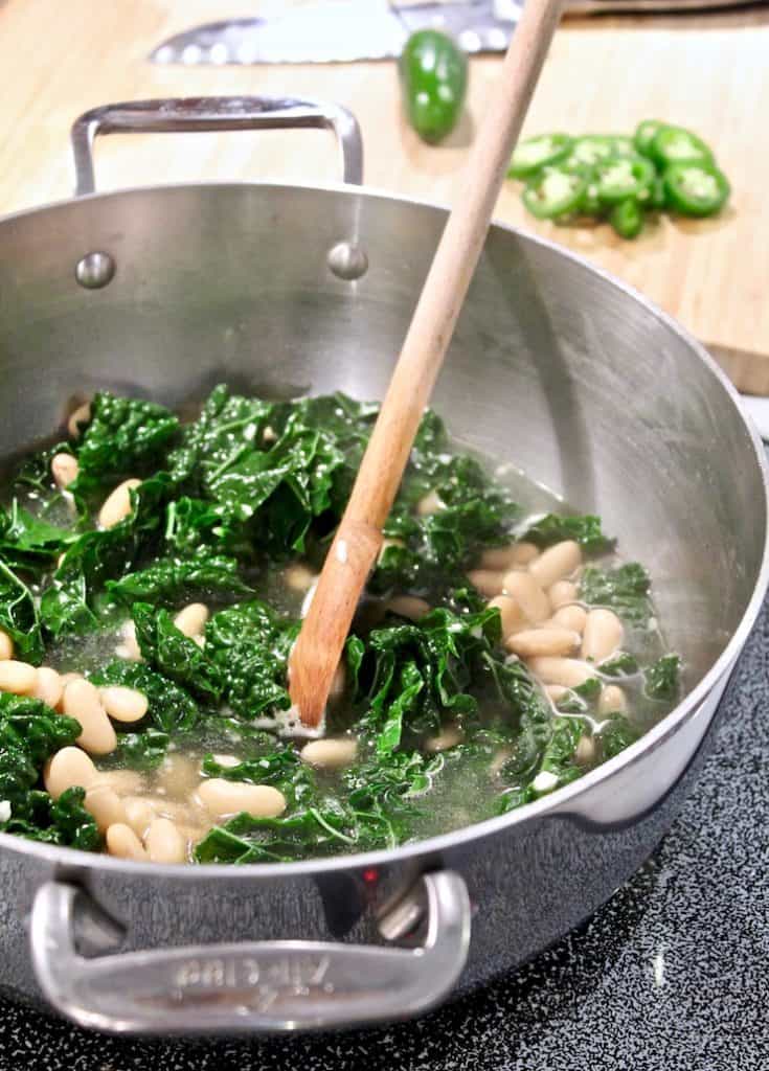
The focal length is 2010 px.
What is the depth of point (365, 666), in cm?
59.3
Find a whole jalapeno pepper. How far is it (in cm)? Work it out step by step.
Location: (433, 83)
Opposite edges: (431, 30), (435, 142)
Size in pixels = sqrt((435 - 431)**2 + (142 - 30)**2) = 112 px
Real size ~ 4.4 cm
Distance from the camera = focal length * real size / size in pixels = 2010 * 4.4 / 112 = 79.0 cm
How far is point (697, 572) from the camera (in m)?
0.615
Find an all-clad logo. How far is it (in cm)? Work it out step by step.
Location: (255, 977)
Opposite edges: (174, 979), (325, 977)
Size in pixels = sqrt((325 - 174)**2 + (979 - 977)**2) = 151 px
Real size ~ 3.2 cm
Distance from the camera = focal length * real size / size in pixels = 2010 * 3.2 / 151 = 42.6 cm
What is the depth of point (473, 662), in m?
0.594
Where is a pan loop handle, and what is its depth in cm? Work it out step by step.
Location: (252, 974)
Opposite edges: (40, 983), (464, 964)
Size in pixels = sqrt((464 - 40)**2 + (983 - 964)**2) = 424 px
Real size ~ 9.0 cm
Distance from the camera = focal length * real size / size in pixels = 2010 * 9.0 / 424 = 42.7 cm
